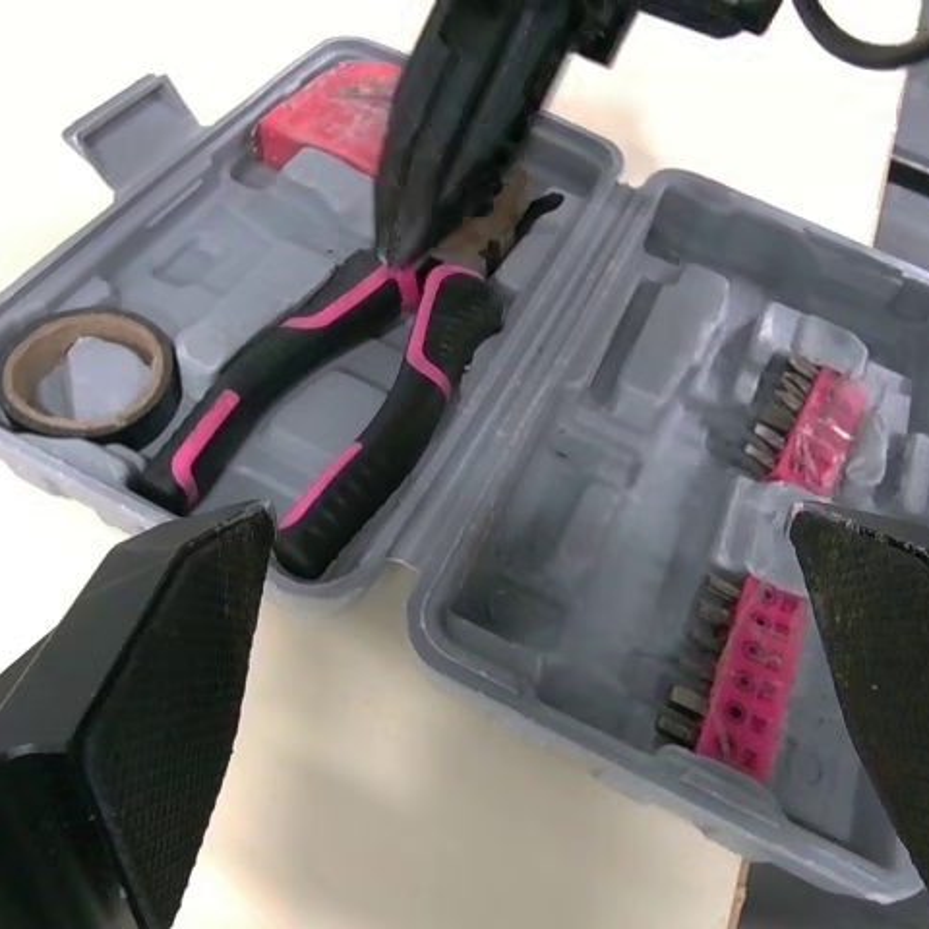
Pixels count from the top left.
Measured across, the tape roll comes to 1.7 in.
Seen from the camera, the tool case lies at a depth of 7.9 in.
